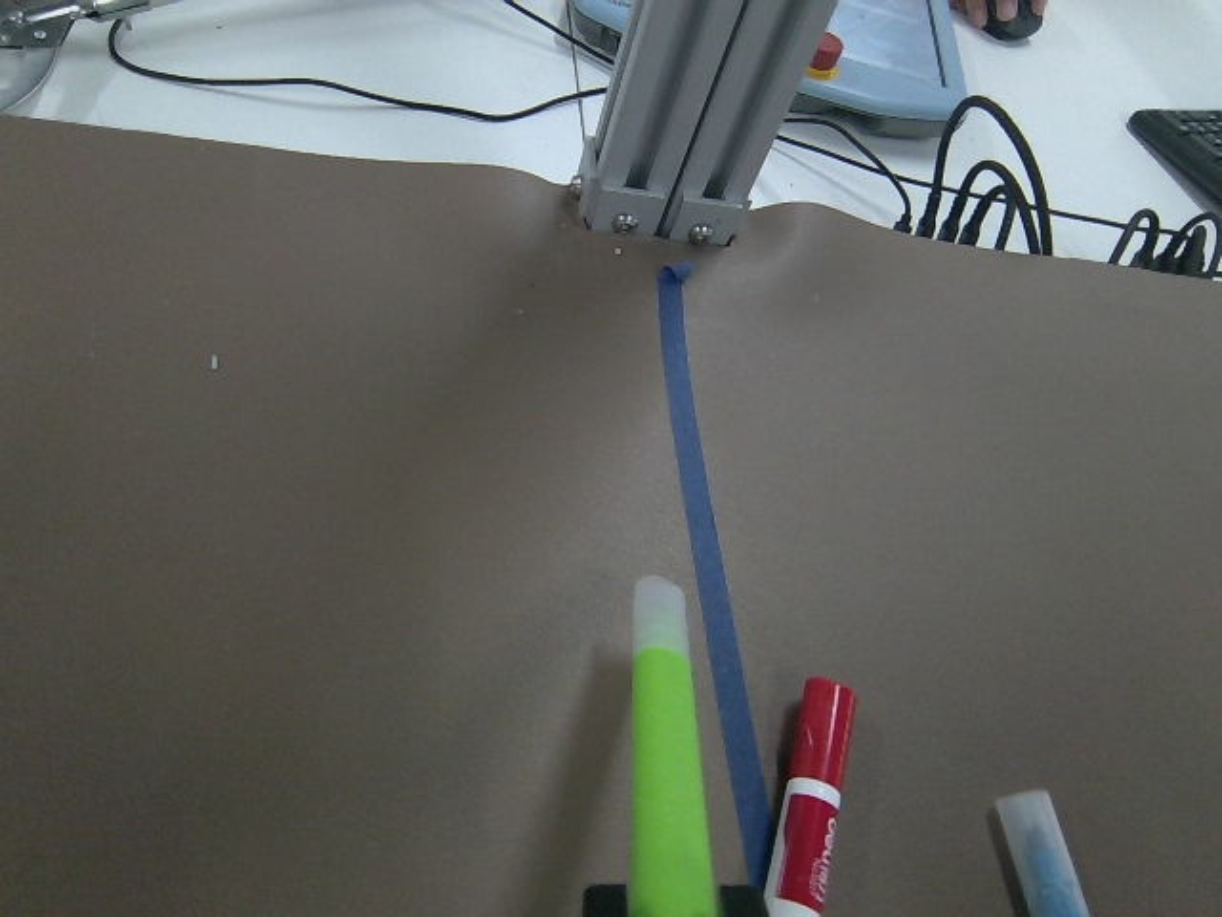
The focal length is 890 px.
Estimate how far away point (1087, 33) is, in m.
0.862
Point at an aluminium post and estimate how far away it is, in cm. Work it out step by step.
Location: (669, 115)
Edge pixels: (611, 79), (775, 136)
Size in the image = √((775 - 611)² + (136 - 79)²) = 174 px
True size ≈ 6.6 cm
Depth = focal length · true size / size in the image = 890 · 6.6 / 174 = 33.8 cm
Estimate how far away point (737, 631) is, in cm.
28.1
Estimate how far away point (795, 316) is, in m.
0.370
